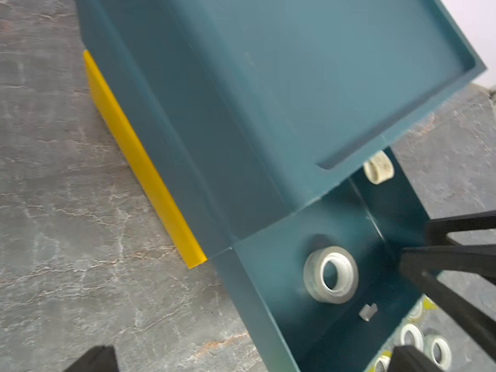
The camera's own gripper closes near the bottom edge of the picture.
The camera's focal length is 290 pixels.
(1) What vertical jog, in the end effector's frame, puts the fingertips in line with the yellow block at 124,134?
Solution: 1.6 centimetres up
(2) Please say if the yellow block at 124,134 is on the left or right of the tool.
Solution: Left
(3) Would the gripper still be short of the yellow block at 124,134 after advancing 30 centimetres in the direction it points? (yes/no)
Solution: No
